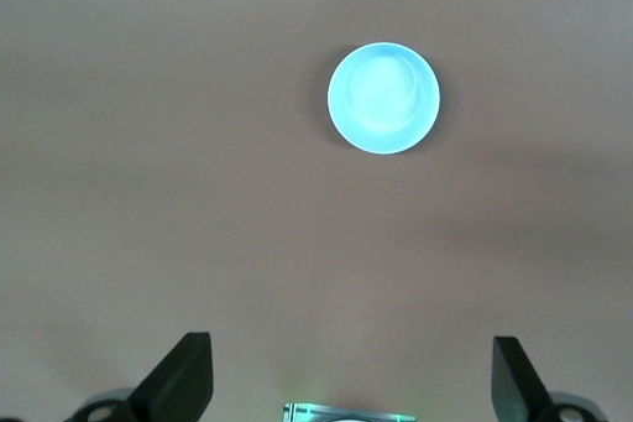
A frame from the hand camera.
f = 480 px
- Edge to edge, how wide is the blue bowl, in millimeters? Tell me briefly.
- Looks like 121 millimetres.
